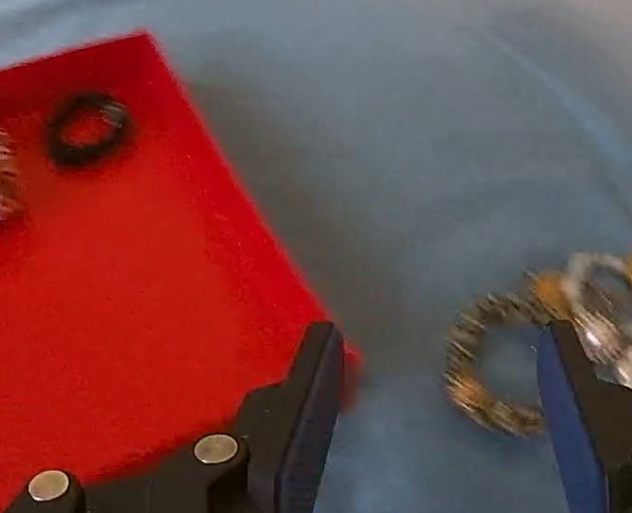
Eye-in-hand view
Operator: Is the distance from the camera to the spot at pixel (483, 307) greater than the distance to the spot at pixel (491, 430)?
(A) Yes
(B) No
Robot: A
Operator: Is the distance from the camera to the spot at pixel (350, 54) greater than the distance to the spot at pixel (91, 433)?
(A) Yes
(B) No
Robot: A
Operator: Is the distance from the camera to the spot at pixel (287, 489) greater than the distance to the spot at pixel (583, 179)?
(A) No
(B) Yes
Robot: A
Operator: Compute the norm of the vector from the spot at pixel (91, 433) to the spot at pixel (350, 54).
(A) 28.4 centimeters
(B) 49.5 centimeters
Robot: A
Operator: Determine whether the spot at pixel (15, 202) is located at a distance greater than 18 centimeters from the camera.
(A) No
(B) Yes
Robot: B
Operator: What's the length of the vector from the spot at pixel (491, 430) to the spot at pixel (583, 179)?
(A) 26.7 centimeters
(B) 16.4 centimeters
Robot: B
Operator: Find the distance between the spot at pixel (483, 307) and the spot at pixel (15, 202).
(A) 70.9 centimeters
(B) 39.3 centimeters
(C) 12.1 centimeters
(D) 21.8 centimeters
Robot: D
